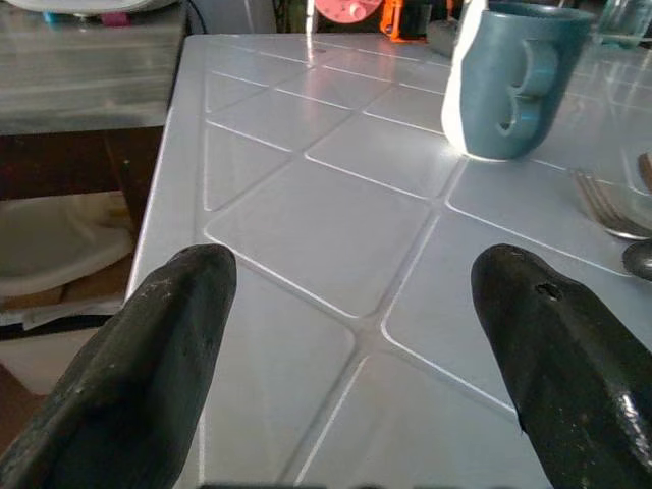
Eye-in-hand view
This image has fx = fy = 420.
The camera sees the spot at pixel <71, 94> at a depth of 371 millimeters.
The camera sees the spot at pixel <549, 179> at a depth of 260 millimeters.
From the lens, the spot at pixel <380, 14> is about 626 millimeters away.
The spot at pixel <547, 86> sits 233 millimeters from the camera.
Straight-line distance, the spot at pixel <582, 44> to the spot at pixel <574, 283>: 224 millimeters.
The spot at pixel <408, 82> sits 435 millimeters from the camera.
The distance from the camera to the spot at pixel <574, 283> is 75 millimeters.
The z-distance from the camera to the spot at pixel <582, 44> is 234 millimeters.
